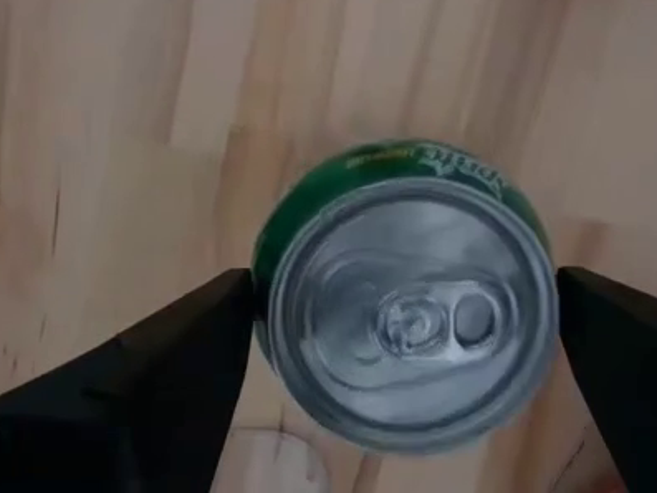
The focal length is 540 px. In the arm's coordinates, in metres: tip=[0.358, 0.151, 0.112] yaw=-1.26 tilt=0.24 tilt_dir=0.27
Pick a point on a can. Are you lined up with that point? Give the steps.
Can: at (406, 326)
Going straight down, the gripper lands at: (399, 293)
Gap right in the picture: about 0.000 m
Gap up in the picture: about -0.003 m
Picture right, in the arm's axes = (cos(yaw), sin(yaw)) = (cos(-1.26), sin(-1.26)) = (0.306, -0.952)
Picture up, in the arm's axes = (-sin(yaw), cos(yaw)) = (0.952, 0.306)
Move = gap right * picture right + gap up * picture up = 0.000 * (0.306, -0.952) + (-0.003) * (0.952, 0.306) = (-0.003, -0.001) m
Goal = tip + move = (0.358, 0.151) + (-0.003, -0.001) = (0.355, 0.150) m
Length of the move = sqrt((-0.003)^2 + (-0.001)^2) = 0.003 m
Lined up (within 0.02 m)? 0.003 < 0.02, so yes
